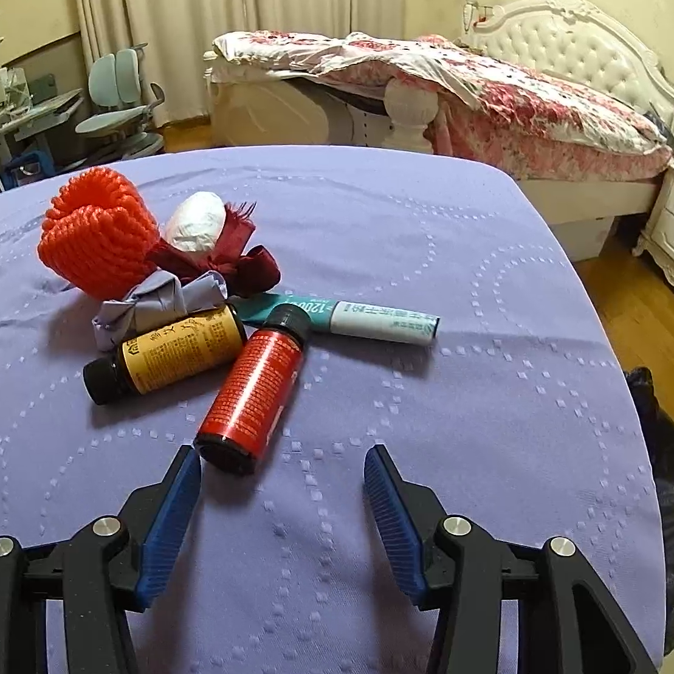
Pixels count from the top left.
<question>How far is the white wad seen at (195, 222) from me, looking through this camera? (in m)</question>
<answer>about 0.181 m</answer>
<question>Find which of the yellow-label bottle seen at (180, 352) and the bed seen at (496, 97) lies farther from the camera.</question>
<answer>the bed</answer>
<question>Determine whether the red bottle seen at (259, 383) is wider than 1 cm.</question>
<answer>yes</answer>
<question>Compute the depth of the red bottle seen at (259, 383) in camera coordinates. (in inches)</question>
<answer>about 5.2 in</answer>
